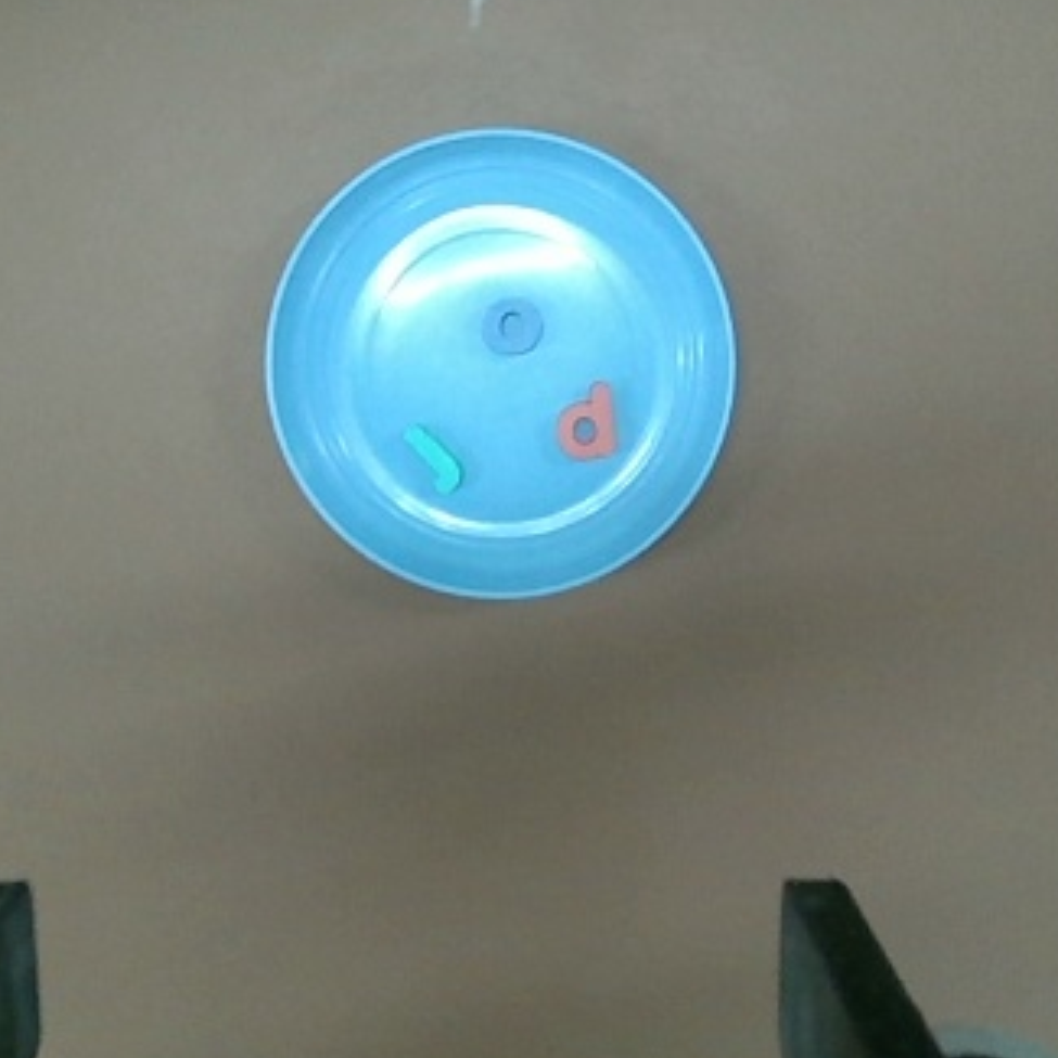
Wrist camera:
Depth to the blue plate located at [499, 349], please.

approximately 0.55 m

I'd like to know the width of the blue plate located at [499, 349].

approximately 0.20 m

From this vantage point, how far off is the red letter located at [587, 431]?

approximately 0.55 m

